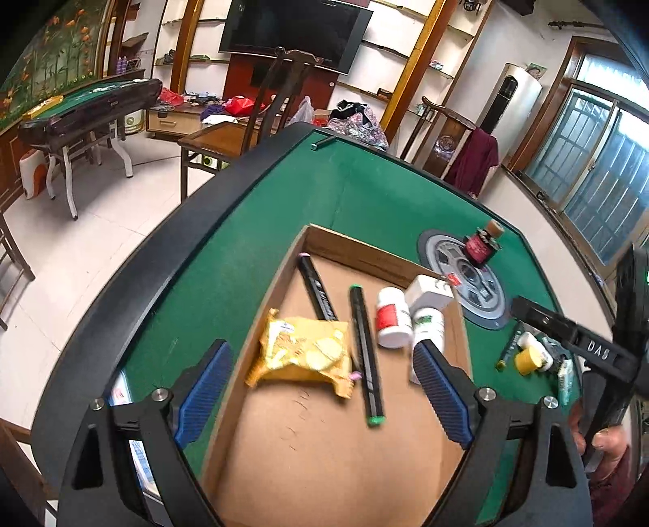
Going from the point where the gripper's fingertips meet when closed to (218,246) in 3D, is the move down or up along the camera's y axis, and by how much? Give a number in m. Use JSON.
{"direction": "up", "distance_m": 0.065}

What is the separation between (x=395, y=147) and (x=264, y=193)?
2.081m

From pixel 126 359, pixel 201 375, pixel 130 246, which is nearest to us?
pixel 201 375

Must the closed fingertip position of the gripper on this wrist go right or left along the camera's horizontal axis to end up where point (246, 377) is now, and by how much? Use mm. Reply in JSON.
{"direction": "left", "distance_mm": 58}

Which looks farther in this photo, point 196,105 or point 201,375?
point 196,105

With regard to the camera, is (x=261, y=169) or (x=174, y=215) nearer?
(x=174, y=215)

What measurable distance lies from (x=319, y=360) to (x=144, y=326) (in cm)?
15.8

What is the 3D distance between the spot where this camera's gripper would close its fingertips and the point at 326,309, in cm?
10.3

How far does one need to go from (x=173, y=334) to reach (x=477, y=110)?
238.6cm

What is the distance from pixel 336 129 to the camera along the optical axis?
170.4 centimetres

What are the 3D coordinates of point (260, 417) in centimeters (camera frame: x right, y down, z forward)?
(-4.9, 11.1, 16.5)

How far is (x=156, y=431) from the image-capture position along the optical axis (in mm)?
49

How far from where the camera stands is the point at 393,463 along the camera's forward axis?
16.1 centimetres

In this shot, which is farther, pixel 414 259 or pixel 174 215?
pixel 414 259

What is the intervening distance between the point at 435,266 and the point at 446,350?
0.158 m

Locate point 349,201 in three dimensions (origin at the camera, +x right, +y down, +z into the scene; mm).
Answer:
(45, -123, 418)

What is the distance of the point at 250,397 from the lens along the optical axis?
173 mm

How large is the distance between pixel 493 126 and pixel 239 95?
224.9 cm

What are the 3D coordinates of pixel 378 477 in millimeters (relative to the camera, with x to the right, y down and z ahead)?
(45, 168, 150)

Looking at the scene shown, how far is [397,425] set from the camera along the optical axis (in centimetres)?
18.8

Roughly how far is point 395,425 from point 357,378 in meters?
0.062

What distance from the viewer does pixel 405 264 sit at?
0.944 ft

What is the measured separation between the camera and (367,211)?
0.413 meters

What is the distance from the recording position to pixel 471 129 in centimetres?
100.1

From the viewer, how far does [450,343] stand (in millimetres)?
252

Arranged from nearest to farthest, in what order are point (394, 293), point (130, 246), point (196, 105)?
point (394, 293)
point (130, 246)
point (196, 105)

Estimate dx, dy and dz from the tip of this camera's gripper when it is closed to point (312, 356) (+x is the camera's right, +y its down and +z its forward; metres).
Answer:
(-0.008, 0.028, 0.049)
